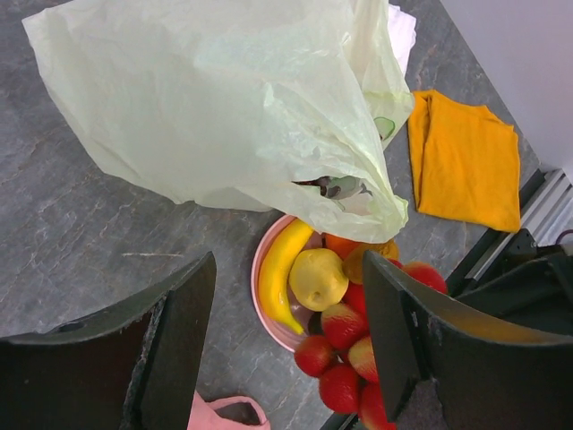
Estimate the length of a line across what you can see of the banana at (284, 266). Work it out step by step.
Actual size ≈ 12.4 cm
Opposite edges: (279, 322), (288, 224)
Size in pixels = √((288 − 279)² + (322 − 224)²) = 98 px
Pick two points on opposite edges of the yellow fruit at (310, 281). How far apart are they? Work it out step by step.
Actual size ≈ 6.6 cm
Opposite edges: (294, 291), (341, 264)
Size in pixels = √((341 − 294)² + (291 − 264)²) = 54 px
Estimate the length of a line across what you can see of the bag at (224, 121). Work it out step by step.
Actual size ≈ 35.2 cm
Opposite edges: (67, 121), (404, 121)
Size in pixels = 404 − 67 = 337 px
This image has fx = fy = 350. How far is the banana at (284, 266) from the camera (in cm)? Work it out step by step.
Depth = focal length × actual size ÷ size in pixels = 350 × 12.4 ÷ 98 = 44.3 cm
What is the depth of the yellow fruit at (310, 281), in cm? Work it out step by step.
Depth = focal length × actual size ÷ size in pixels = 350 × 6.6 ÷ 54 = 42.8 cm
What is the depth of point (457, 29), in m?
0.72
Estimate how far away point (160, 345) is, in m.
0.09
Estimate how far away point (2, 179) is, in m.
0.37
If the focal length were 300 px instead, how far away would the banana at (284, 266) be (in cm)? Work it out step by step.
Depth = focal length × actual size ÷ size in pixels = 300 × 12.4 ÷ 98 = 38.0 cm
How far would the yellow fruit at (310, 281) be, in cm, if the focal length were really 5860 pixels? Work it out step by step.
Depth = focal length × actual size ÷ size in pixels = 5860 × 6.6 ÷ 54 = 716.2 cm
